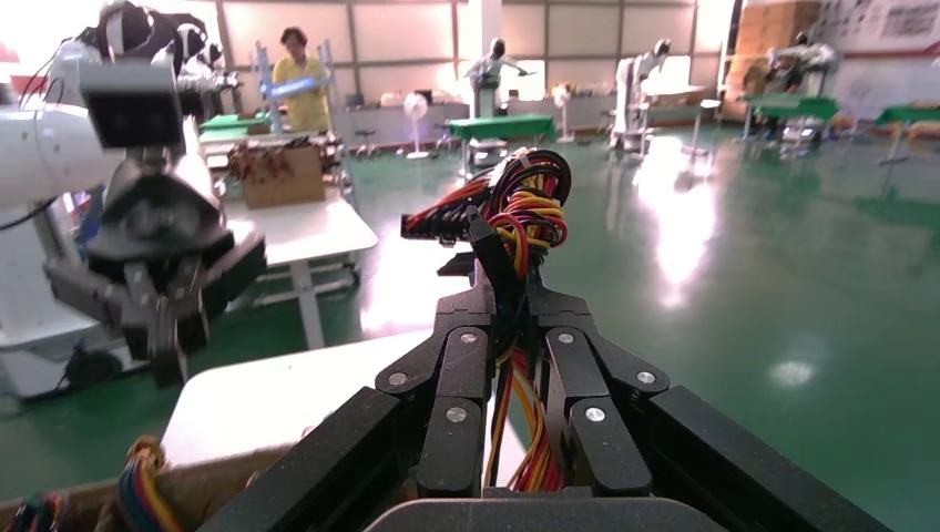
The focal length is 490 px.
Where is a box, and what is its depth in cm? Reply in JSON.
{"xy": [278, 174], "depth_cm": 239.2}
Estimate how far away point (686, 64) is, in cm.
699.5
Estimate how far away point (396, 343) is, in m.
1.092
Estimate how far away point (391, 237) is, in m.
3.650
